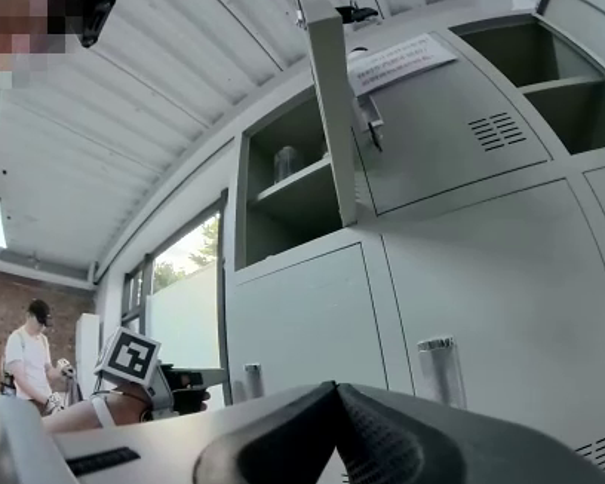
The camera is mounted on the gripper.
1. Between the spot at 263,385 and the open door at 331,112, what's the distance (cm)?
37.7 cm.
2. Between the spot at 498,404 and the spot at 329,167, what's the distance (cm)?
49.2 cm.
3. Between the spot at 160,248 and the spot at 377,315, what's the distance (cm)?
308.1 cm.
